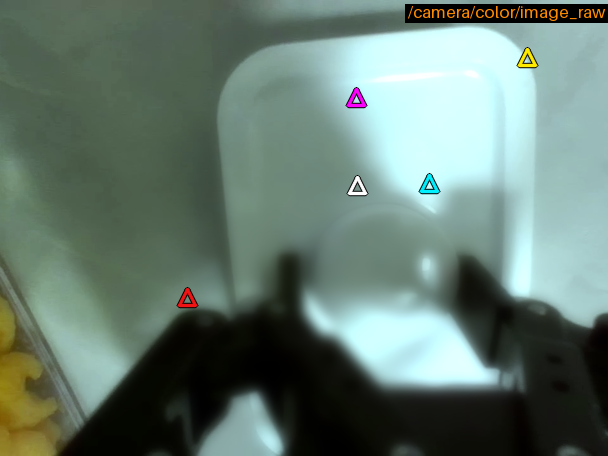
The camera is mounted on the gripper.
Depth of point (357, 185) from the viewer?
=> 0.166 m
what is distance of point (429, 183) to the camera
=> 0.167 m
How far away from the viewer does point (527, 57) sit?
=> 0.180 m
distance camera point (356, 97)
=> 0.159 m
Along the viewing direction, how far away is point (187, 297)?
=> 0.200 m
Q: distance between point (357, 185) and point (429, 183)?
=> 0.026 m
